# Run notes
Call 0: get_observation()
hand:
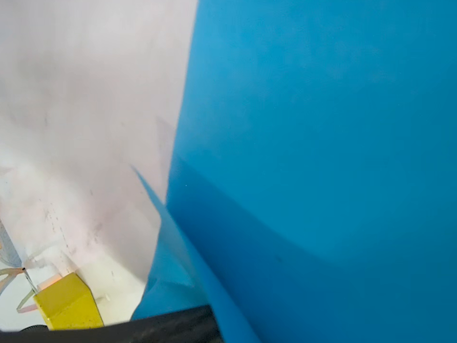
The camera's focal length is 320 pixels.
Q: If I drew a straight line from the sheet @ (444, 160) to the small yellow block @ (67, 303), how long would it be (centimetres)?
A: 25.0 cm
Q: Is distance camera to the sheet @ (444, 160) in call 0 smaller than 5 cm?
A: Yes
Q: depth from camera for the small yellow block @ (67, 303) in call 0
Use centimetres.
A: Somewhere near 22.8 cm.
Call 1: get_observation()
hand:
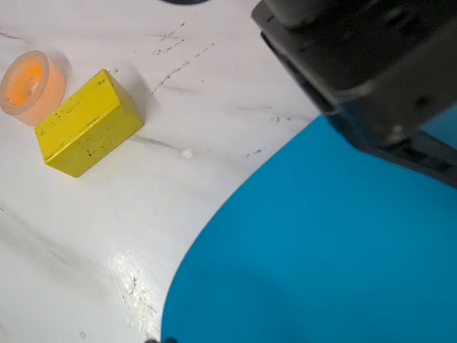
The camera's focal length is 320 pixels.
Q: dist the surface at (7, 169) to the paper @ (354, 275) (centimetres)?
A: 23.5 cm or so.
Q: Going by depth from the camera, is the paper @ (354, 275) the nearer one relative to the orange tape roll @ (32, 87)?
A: Yes
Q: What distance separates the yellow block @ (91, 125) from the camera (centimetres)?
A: That's 17.2 cm.
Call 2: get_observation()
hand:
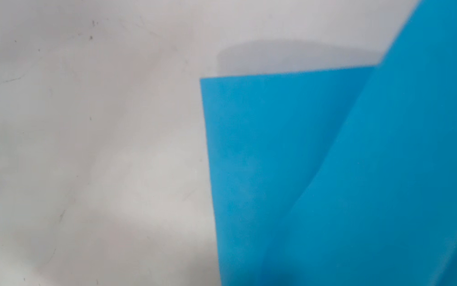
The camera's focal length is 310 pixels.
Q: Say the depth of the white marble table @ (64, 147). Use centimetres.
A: I'd estimate 15.1 cm.
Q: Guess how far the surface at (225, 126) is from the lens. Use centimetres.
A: Maybe 8.6 cm.
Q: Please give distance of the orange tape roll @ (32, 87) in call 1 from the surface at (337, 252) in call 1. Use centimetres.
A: approx 22.2 cm
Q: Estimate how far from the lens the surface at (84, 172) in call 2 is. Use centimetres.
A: Close to 14.2 cm.
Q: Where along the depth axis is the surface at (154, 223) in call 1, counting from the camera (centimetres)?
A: That's 17.8 cm.
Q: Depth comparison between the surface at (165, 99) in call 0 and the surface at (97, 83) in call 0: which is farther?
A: Probably the surface at (97, 83) in call 0.
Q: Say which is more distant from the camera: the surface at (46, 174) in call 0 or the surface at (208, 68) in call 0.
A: Farther: the surface at (46, 174) in call 0
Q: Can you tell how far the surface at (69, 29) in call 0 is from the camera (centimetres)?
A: It's roughly 9.8 cm from the lens.
